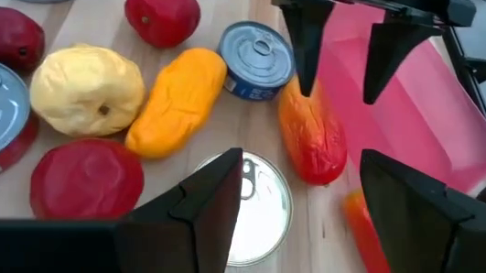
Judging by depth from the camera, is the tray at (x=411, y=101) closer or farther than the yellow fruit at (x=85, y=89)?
Farther

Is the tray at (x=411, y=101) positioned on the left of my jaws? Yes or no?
No

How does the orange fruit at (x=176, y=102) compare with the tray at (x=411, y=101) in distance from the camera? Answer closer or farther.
Closer

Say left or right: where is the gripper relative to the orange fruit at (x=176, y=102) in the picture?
Right

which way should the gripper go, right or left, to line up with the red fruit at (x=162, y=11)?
Left

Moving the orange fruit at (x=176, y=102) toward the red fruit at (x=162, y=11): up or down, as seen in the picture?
Up

